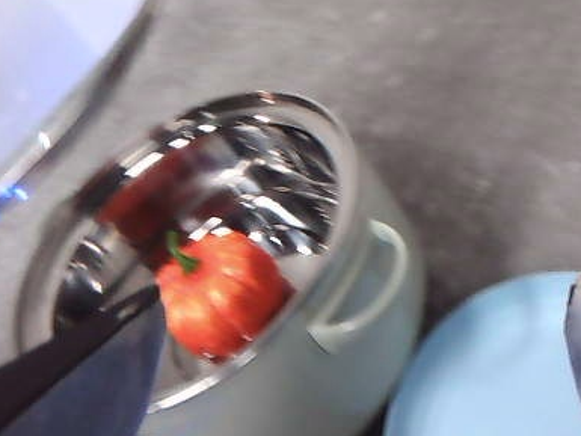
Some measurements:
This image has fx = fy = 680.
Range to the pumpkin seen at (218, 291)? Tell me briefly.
I'd estimate 16.6 in.

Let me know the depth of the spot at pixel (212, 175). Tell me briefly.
Roughly 20.2 in from the viewpoint.

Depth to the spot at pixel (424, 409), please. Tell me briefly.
The spot at pixel (424, 409) sits about 16.3 in away.

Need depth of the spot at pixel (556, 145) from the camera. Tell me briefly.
I'd estimate 19.5 in.

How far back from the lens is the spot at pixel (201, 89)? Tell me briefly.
Somewhere near 30.9 in.

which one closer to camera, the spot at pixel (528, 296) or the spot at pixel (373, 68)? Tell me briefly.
The spot at pixel (528, 296) is in front.

